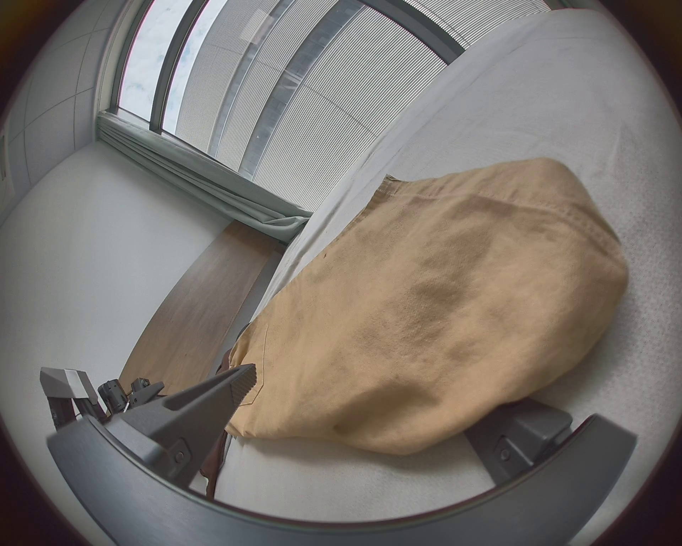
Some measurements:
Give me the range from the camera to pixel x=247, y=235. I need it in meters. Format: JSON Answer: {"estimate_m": 1.241}
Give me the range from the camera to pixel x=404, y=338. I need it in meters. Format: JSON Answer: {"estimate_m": 0.064}
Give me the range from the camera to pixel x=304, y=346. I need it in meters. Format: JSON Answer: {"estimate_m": 0.163}
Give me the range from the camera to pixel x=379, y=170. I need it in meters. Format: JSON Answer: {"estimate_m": 0.326}
